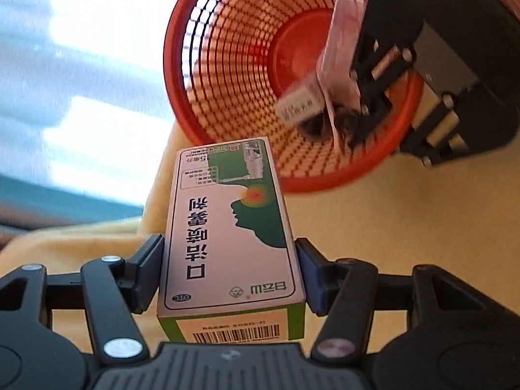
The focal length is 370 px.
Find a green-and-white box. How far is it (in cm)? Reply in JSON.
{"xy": [230, 269], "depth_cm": 12.1}
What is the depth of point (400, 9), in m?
0.189
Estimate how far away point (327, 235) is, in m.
0.426
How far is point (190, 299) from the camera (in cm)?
11.4
